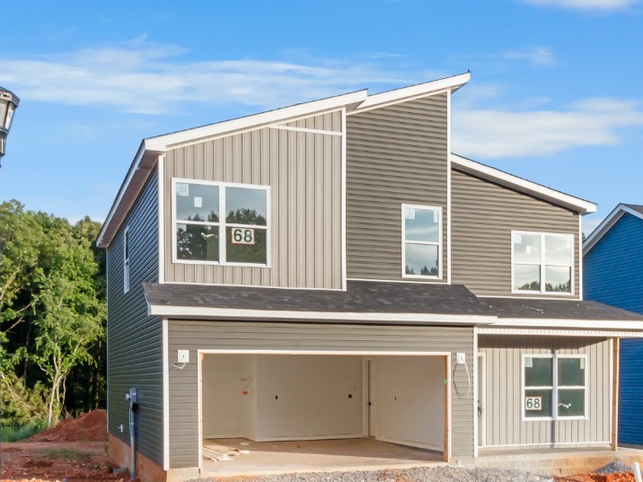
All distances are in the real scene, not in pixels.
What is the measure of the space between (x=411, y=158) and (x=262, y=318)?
17.4 ft

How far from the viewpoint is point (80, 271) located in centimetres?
4112

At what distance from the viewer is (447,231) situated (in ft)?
67.0

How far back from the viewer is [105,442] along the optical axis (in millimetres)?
27682

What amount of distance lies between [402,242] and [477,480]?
530 centimetres

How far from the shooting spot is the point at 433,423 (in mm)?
20007

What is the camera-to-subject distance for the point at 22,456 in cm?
2387

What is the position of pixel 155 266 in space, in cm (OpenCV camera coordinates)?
(-305, 48, 1840)

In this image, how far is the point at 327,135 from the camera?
1918cm

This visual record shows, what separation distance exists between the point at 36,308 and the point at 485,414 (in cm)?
2528

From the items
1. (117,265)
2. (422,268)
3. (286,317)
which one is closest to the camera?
(286,317)

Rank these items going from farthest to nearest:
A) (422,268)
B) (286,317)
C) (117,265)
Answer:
(117,265), (422,268), (286,317)

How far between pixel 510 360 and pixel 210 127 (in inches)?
320

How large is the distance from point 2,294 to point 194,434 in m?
28.9

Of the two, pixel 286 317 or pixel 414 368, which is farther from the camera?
pixel 414 368

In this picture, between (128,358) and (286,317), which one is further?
(128,358)

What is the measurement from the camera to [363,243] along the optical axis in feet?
65.0

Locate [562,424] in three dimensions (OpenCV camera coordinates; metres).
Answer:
(5.29, 4.01, 21.15)

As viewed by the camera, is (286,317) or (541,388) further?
(541,388)

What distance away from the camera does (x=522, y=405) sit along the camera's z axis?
20.9 m

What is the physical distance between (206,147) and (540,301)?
816 centimetres

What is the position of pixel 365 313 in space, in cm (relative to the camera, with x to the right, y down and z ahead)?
(79, 130, 1747)

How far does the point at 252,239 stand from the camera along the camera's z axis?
18.5 m
